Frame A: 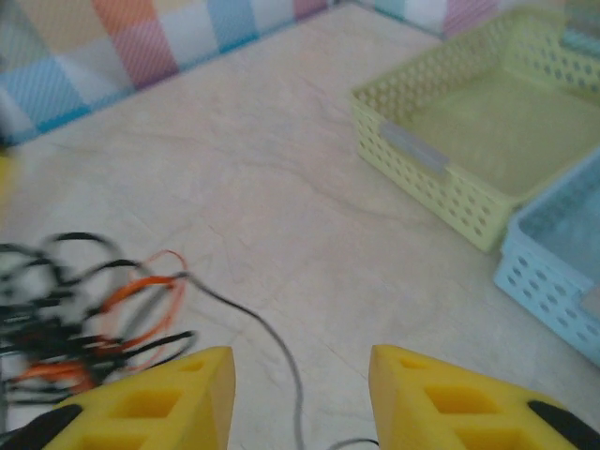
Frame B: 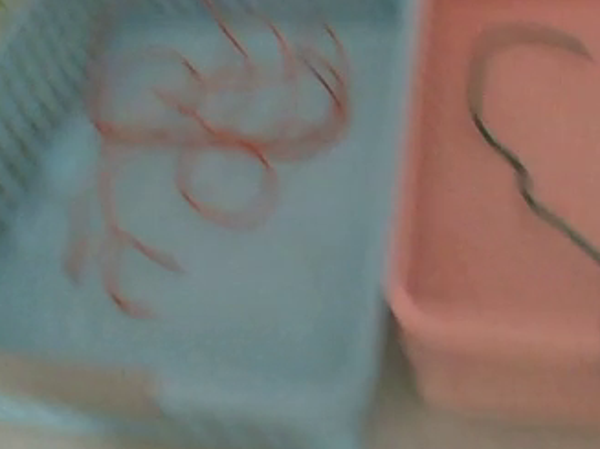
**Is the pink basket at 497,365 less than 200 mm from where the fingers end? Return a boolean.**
True

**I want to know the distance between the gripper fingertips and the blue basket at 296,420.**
123 mm.

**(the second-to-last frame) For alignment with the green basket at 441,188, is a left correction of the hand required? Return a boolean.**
False

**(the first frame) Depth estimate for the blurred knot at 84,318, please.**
354 mm.

